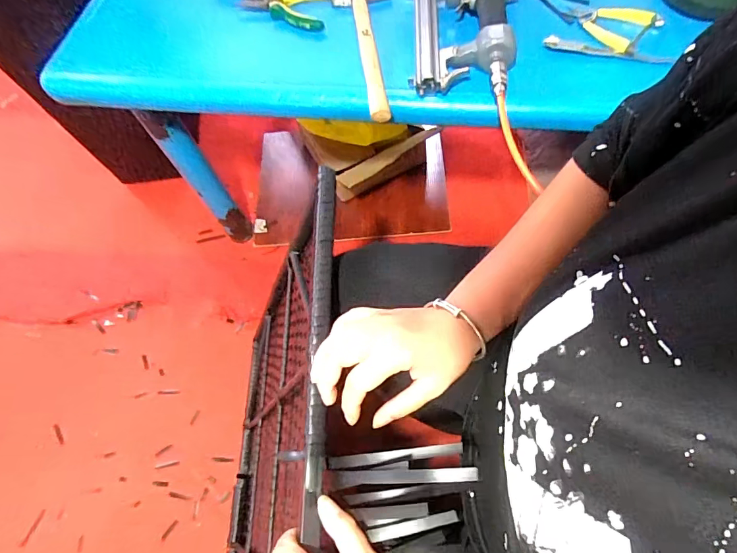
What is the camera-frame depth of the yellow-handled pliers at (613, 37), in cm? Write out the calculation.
Edges: (579, 22), (662, 22)
Actual size parallel to the image plane ~ 12.2 cm
Size in the image = 662 - 579 = 83 px
Focal length ~ 420 px
Depth = focal length * actual size / size in the image = 420 * 12.2 / 83 = 61.7 cm
